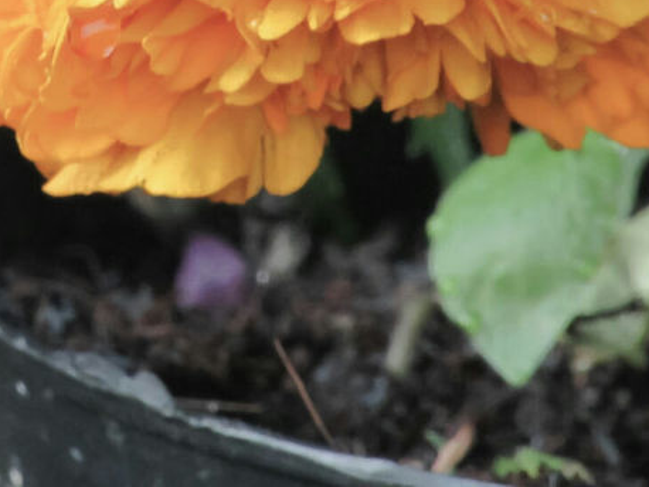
From the lens, the twig in soil at pixel <302, 394> is about 23.7 cm away.
